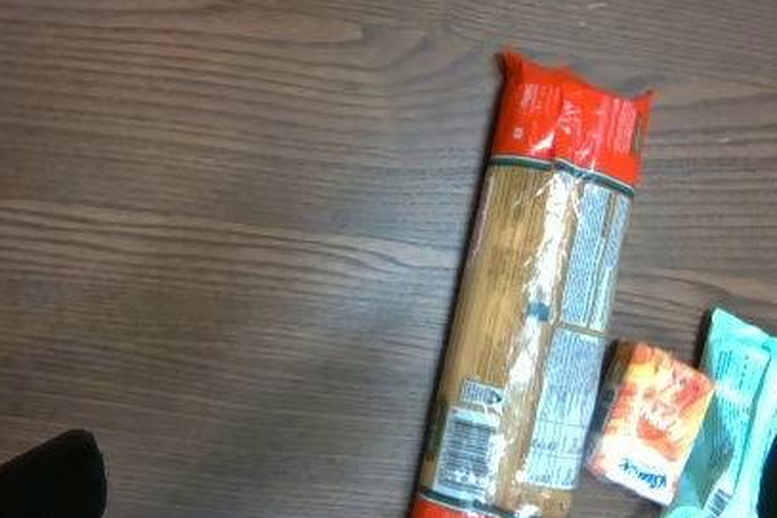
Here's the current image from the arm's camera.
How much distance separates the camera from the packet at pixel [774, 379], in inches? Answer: About 13.7 inches.
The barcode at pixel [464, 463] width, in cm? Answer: About 2.5 centimetres.
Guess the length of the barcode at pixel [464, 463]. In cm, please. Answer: About 4.2 centimetres.
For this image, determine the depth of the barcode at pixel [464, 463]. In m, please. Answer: About 0.316 metres.
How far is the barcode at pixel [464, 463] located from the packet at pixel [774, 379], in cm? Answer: About 18.4 centimetres.
